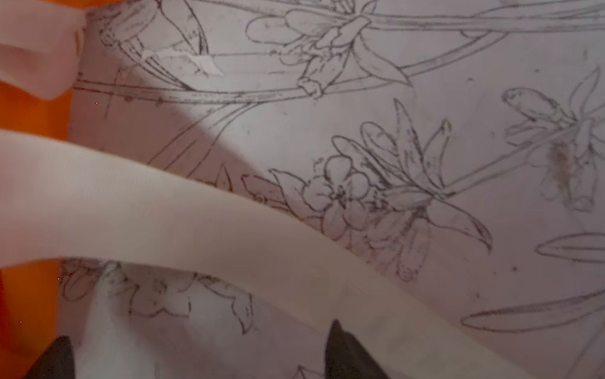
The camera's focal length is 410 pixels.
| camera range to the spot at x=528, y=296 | 14.5 cm |
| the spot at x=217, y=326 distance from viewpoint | 12.2 cm |
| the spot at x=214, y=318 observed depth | 12.2 cm |
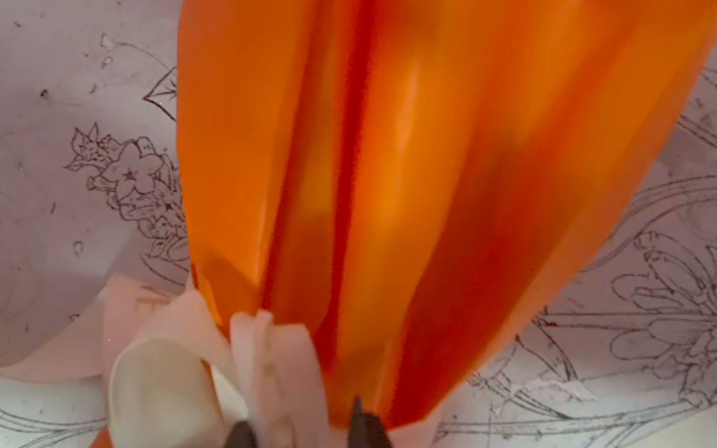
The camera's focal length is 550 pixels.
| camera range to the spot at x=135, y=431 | 11.6 cm |
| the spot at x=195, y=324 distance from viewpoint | 11.5 cm |
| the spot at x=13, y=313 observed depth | 19.3 cm |
